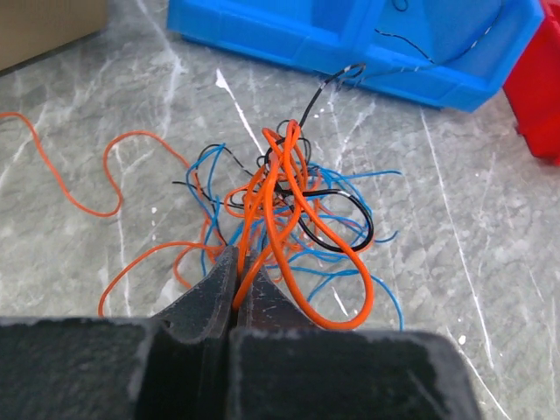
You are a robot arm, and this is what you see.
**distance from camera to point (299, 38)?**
Point (299, 38) sits about 0.314 m away.

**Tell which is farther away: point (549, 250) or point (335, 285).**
Point (549, 250) sits farther back.

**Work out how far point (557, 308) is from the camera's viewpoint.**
About 0.359 m from the camera.

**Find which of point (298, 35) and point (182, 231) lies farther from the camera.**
Point (298, 35) is more distant.

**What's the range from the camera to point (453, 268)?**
0.338 m.

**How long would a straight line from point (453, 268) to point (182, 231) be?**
They're about 0.235 m apart.

